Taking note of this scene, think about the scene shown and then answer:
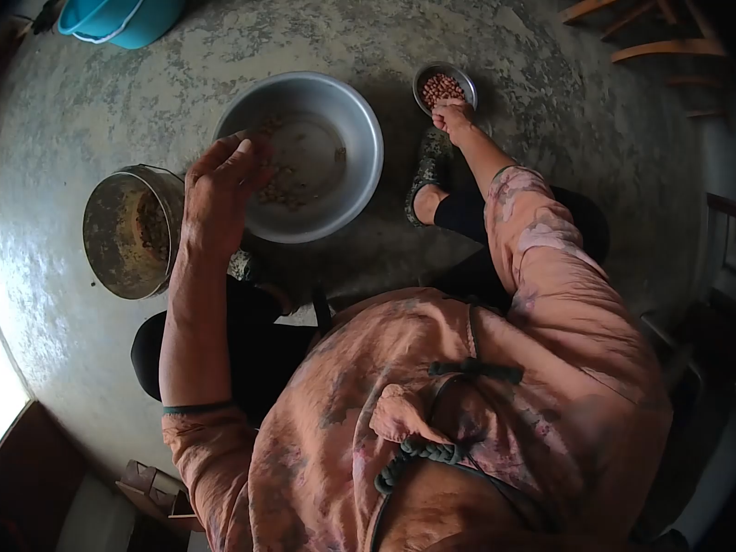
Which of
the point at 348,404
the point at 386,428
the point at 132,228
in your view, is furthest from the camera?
the point at 132,228

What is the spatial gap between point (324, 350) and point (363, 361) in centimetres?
5.1

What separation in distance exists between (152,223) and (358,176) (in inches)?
20.93

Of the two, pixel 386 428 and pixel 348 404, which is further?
pixel 348 404

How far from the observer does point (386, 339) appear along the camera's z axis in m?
0.263

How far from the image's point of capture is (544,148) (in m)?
0.695

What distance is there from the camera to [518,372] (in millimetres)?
188

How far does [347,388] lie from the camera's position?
0.232 m

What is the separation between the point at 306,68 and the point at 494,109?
524 mm

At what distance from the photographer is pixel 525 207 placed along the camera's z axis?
0.957ft

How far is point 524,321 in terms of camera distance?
0.812 ft

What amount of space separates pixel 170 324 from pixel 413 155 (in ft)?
2.074

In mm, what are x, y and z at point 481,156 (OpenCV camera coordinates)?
(174, -180, 376)

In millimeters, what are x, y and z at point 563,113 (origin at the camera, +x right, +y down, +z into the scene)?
(675, -549, 668)

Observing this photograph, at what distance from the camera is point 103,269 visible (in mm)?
411

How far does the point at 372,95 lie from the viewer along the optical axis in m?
0.598

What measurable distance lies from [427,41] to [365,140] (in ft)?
1.289

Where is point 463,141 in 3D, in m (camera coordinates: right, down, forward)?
(0.160, -0.222, 0.412)

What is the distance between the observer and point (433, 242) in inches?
29.51

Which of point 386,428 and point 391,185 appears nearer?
point 386,428

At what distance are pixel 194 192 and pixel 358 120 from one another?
433 millimetres

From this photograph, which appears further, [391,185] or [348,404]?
[391,185]

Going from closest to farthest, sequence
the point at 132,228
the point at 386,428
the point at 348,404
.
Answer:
the point at 386,428
the point at 348,404
the point at 132,228
